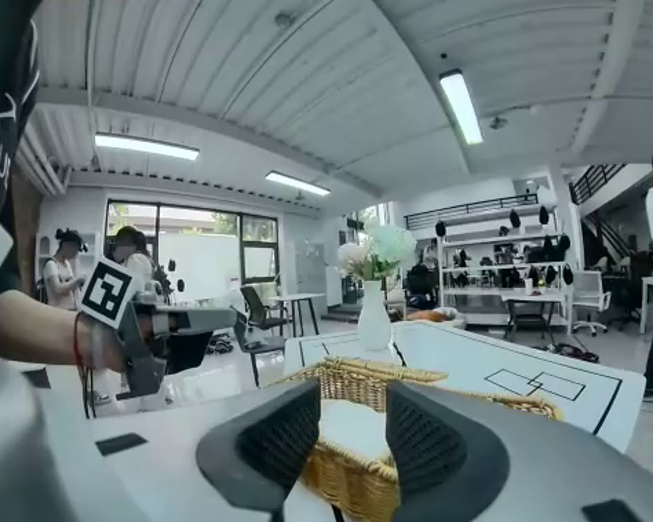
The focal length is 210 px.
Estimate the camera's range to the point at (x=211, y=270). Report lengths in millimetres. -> 4136
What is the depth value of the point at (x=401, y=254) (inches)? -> 18.8
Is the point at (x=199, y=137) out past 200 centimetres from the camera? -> Yep
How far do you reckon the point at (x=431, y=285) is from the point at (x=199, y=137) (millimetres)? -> 4516
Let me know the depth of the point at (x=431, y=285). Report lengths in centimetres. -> 370.8
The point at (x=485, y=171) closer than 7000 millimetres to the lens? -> Yep
